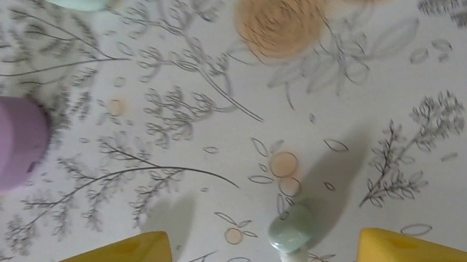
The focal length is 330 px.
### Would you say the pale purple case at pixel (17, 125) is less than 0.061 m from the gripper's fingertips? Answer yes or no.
No.

